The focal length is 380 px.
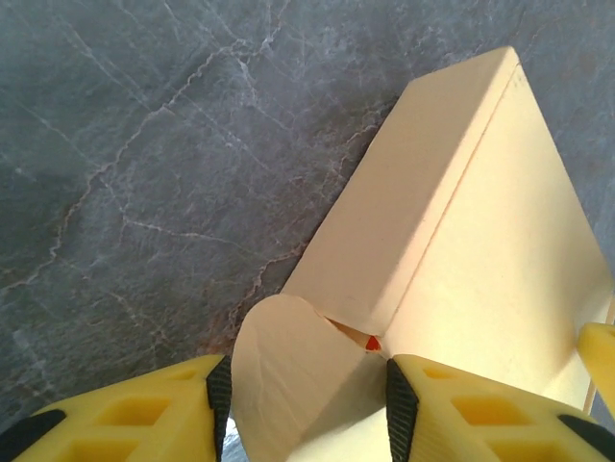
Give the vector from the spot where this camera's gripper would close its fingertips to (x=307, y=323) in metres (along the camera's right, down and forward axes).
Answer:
(0.000, -0.011, 0.003)

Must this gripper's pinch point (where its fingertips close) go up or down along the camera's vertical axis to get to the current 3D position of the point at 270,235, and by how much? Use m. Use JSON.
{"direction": "up", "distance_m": 0.034}

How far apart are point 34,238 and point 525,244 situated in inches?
5.67

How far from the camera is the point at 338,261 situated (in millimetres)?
109

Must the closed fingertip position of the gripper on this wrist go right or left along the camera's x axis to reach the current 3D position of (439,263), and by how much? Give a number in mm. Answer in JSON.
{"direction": "right", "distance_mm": 36}

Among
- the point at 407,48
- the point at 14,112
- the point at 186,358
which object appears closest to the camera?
the point at 14,112

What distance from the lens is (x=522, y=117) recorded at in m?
0.121

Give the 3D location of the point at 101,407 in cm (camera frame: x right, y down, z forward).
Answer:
(-3.5, 3.0, 6.5)

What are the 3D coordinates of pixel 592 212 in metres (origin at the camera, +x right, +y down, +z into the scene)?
(0.233, -0.016, 0.301)

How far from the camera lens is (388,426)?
0.291 ft

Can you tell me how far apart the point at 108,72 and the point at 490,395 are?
107 mm

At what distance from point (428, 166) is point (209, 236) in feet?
0.214

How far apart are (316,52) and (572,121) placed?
0.781 ft

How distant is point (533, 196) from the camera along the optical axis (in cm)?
13.1

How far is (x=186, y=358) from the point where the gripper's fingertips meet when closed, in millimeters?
34

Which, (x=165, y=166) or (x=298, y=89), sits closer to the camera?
(x=165, y=166)

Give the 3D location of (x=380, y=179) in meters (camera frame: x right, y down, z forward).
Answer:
(0.025, -0.017, 0.121)

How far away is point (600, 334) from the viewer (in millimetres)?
147

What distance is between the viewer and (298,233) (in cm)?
12.4

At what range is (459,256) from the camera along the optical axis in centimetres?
10.7

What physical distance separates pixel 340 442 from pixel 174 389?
0.138 feet

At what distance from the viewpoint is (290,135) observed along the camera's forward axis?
121 millimetres

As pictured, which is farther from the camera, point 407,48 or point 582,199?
point 582,199

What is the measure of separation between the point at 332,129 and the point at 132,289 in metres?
0.082

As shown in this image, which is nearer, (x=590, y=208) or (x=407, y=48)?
(x=407, y=48)

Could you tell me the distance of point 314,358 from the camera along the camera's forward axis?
0.091 m

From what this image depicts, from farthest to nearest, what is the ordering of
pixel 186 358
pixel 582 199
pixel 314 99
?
1. pixel 582 199
2. pixel 314 99
3. pixel 186 358
